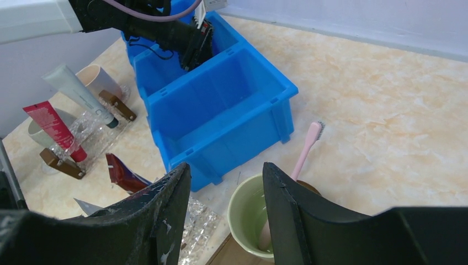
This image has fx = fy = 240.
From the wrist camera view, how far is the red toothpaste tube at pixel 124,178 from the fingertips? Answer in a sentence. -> Right now, the red toothpaste tube at pixel 124,178 is 16.6 centimetres from the gripper tips.
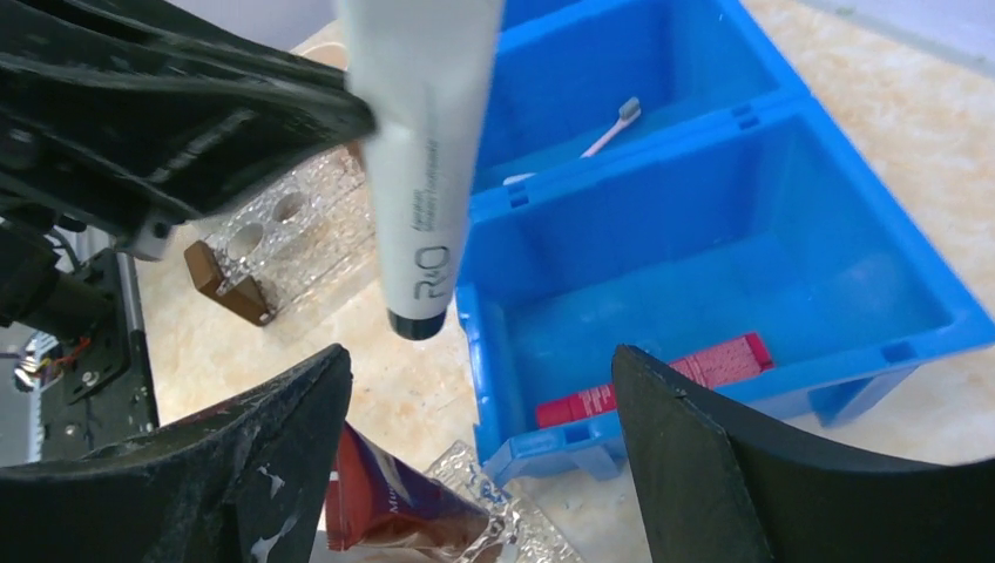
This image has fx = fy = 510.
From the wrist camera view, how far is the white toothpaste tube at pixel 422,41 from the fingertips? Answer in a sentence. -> Right now, the white toothpaste tube at pixel 422,41 is 8.9 centimetres from the gripper tips.
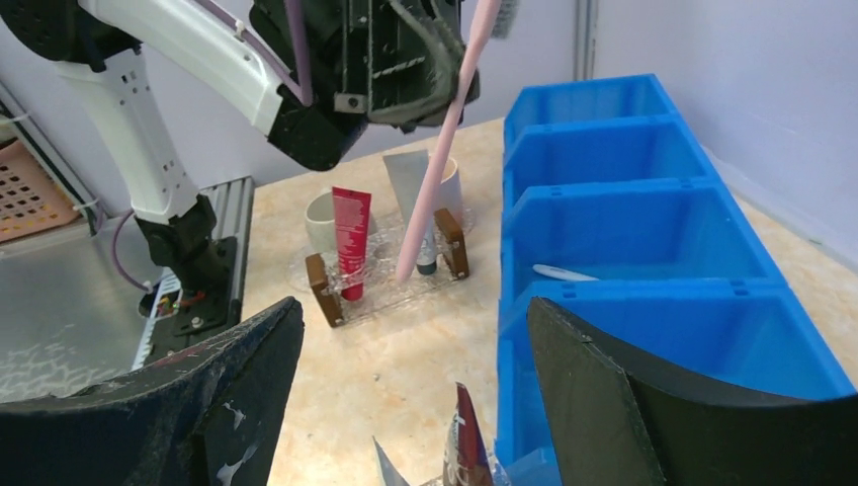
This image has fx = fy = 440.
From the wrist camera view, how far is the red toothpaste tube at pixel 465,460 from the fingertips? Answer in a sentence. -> Right now, the red toothpaste tube at pixel 465,460 is 12.5 centimetres from the gripper tips.
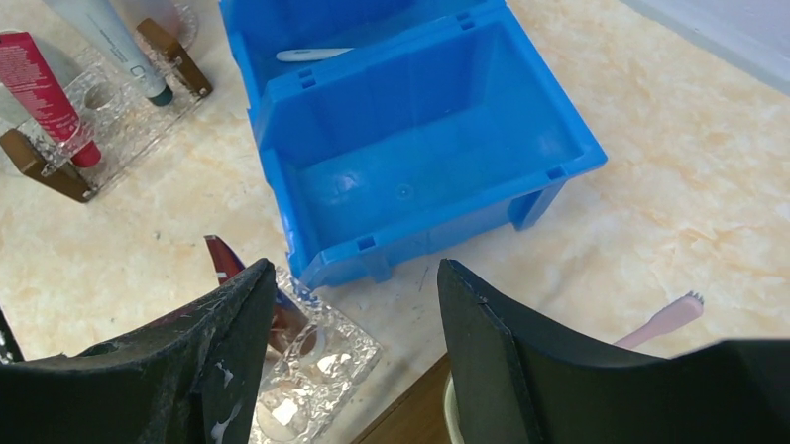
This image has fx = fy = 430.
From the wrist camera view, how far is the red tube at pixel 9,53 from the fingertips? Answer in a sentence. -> Right now, the red tube at pixel 9,53 is 38.2 centimetres from the gripper tips.
